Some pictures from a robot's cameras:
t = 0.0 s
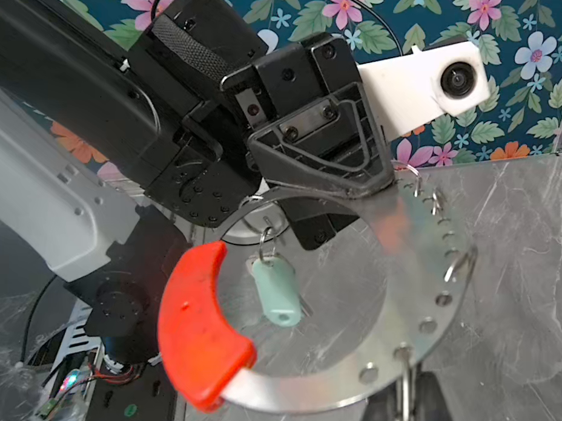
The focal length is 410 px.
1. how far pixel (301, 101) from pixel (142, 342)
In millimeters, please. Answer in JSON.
{"estimate_mm": 341}
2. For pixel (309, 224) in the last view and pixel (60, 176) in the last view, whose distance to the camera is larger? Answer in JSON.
{"estimate": "pixel (60, 176) in the last view"}
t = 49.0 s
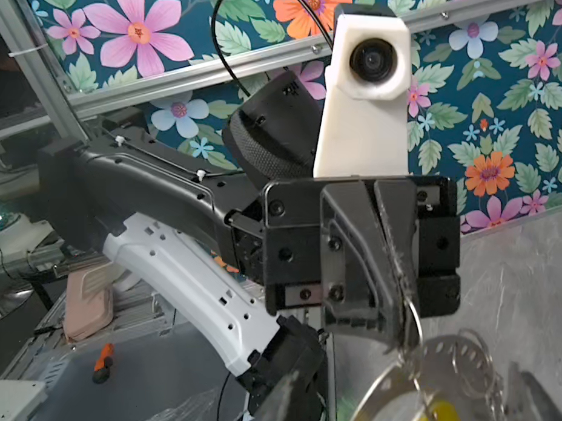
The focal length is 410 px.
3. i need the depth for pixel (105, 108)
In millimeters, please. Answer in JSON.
{"estimate_mm": 711}
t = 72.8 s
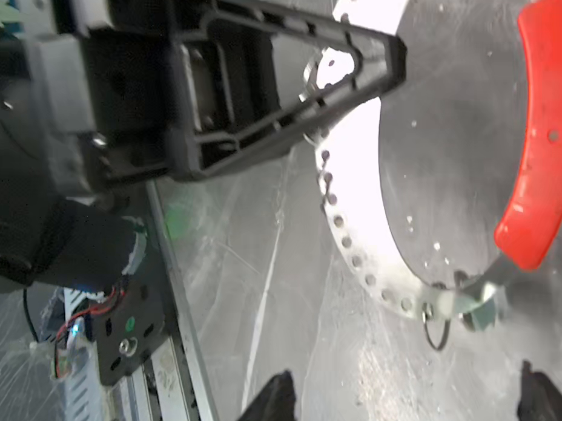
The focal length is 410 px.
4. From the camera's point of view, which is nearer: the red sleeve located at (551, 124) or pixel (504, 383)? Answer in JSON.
{"estimate": "red sleeve located at (551, 124)"}
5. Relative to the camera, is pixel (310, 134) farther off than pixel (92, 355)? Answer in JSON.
{"estimate": false}
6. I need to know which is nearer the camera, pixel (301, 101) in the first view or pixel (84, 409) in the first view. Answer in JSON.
{"estimate": "pixel (301, 101) in the first view"}
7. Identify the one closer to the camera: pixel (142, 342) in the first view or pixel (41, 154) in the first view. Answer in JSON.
{"estimate": "pixel (41, 154) in the first view"}
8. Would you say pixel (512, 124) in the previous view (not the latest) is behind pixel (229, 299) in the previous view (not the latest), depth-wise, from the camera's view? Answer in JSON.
{"estimate": true}
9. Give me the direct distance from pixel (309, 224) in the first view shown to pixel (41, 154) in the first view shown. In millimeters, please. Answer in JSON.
{"estimate_mm": 236}
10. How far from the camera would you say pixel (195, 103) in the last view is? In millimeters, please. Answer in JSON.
{"estimate_mm": 151}
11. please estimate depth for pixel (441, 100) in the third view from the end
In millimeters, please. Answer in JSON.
{"estimate_mm": 219}
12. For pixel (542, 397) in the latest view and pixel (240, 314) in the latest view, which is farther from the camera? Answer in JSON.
{"estimate": "pixel (240, 314) in the latest view"}
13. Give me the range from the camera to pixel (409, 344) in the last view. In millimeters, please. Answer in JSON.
{"estimate_mm": 234}
